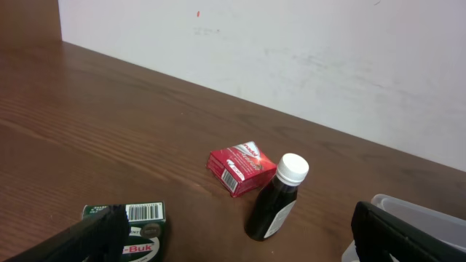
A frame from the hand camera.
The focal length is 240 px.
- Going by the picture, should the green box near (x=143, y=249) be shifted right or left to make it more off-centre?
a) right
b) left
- b
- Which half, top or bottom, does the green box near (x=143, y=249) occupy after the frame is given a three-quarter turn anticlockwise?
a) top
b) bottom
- a
